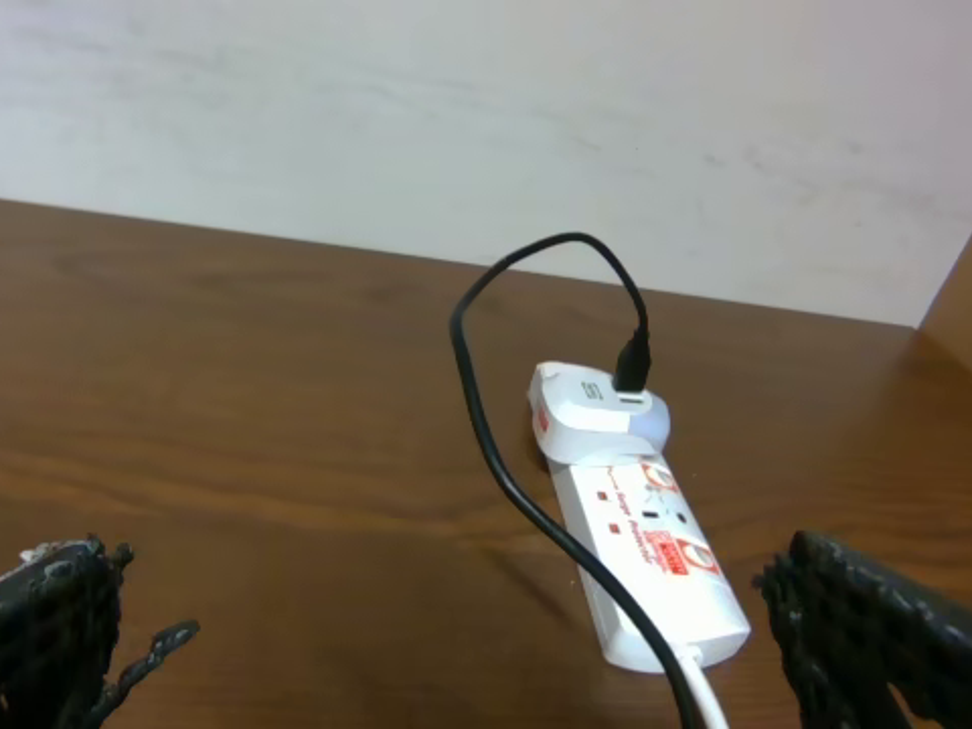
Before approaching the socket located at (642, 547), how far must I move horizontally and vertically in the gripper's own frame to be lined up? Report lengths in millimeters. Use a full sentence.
The alignment correction needed for the socket located at (642, 547) in the gripper frame is 97 mm right and 135 mm down.
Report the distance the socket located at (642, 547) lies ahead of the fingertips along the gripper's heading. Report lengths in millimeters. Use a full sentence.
Along where the gripper points, the separation between its tips and the socket located at (642, 547) is 171 mm.
